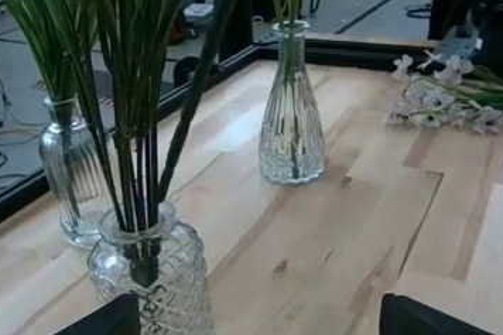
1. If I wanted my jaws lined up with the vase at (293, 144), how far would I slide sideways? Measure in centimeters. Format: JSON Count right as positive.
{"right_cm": 6.0}
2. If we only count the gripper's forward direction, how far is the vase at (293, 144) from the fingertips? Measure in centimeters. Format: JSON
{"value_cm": 35.4}
